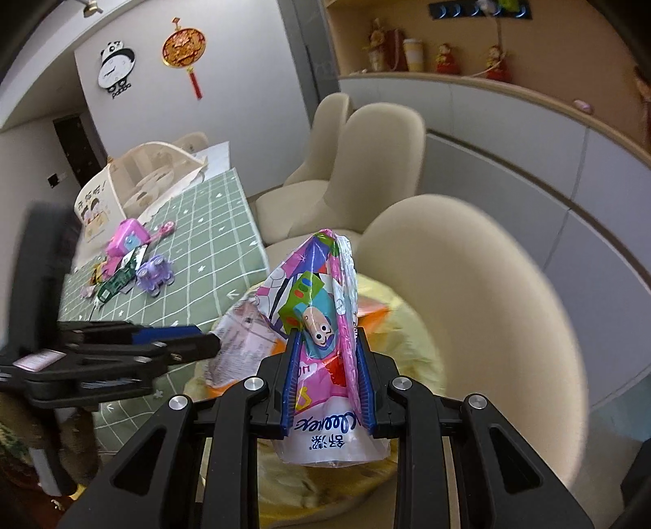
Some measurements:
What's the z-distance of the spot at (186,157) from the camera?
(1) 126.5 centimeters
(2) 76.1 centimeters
2
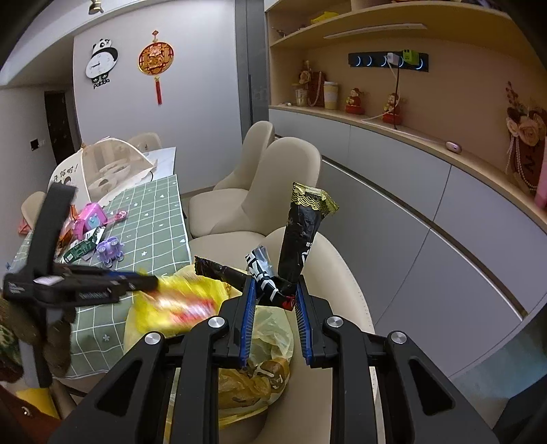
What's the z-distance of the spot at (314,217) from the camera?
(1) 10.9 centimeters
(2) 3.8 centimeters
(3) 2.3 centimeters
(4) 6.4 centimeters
1
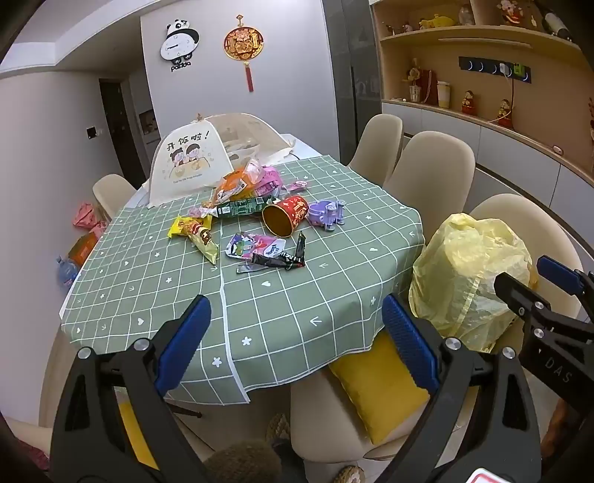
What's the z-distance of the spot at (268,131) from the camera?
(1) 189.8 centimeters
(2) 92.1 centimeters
2
